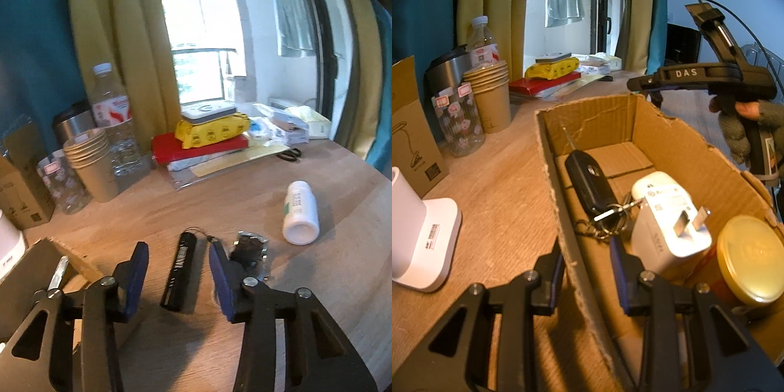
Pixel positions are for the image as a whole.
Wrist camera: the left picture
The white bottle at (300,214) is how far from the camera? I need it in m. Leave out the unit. 0.172
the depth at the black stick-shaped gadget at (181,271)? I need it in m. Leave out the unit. 0.167
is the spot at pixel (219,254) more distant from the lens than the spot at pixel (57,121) nope
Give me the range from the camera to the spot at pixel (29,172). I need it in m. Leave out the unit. 0.224
